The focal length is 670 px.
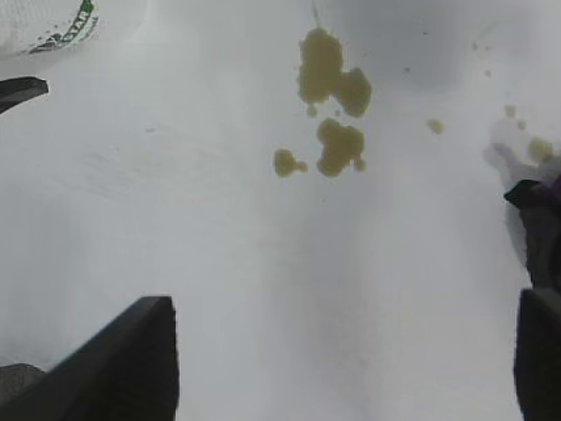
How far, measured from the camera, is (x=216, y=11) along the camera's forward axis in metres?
0.378

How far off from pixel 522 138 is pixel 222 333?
217mm

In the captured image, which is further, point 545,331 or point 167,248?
point 167,248

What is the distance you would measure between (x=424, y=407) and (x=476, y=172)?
0.431 feet

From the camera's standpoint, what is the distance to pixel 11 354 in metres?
0.521

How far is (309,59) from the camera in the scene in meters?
0.355

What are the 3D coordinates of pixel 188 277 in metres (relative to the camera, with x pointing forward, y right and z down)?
(0.427, -0.057, 0.041)

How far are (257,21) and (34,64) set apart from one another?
0.175 m

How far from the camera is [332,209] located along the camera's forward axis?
1.203 ft

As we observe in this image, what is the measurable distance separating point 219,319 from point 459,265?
0.158 m

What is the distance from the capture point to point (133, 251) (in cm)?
44.6

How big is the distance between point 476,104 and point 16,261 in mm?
348

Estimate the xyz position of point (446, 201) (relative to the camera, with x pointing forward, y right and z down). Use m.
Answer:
(0.333, 0.083, -0.004)

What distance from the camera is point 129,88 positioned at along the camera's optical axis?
422 mm

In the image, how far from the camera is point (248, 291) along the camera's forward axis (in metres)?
0.406

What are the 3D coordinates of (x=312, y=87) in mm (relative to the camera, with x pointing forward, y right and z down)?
(358, 17, -66)

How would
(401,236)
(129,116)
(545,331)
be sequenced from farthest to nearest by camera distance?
(129,116), (401,236), (545,331)

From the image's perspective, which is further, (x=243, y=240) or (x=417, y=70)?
(x=243, y=240)

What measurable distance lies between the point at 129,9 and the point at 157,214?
0.409 feet

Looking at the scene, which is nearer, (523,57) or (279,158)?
(523,57)

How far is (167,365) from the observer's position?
4.64 inches

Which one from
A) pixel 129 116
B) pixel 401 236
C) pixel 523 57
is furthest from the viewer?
pixel 129 116

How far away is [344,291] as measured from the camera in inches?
14.70
